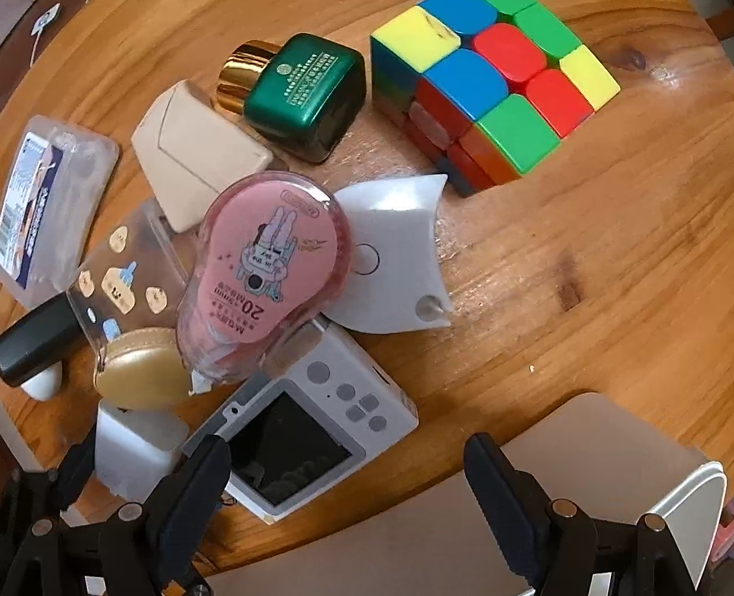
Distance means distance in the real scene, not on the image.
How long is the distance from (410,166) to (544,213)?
0.058 metres

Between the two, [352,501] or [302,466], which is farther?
[352,501]

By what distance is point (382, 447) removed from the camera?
0.125 meters

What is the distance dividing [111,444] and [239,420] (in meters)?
0.066

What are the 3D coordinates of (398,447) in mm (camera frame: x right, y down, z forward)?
(15, 67, 148)

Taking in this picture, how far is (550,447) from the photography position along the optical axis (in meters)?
0.121

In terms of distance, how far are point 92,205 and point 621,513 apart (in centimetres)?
24.6

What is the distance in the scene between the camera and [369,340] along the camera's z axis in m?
0.139

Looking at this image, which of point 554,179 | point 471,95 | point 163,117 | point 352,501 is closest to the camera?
point 471,95

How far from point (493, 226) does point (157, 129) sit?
134mm

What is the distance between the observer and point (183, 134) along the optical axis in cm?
10.1

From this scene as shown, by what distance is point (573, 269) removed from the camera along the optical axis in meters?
0.132

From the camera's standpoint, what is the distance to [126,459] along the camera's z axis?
114 millimetres

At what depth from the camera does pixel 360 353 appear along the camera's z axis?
0.414 feet

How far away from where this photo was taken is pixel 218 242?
83 mm

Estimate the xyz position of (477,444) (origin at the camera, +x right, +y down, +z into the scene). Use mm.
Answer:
(34, 43, 94)

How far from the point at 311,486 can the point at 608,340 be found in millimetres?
152

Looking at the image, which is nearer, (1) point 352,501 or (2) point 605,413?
(2) point 605,413

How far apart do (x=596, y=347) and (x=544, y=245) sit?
5.6cm

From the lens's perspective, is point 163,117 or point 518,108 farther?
point 163,117

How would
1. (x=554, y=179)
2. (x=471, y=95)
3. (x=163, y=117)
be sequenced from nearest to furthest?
(x=471, y=95), (x=163, y=117), (x=554, y=179)

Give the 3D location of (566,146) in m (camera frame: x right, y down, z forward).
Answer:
(0.086, -0.068, 0.123)

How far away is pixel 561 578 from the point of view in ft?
0.139
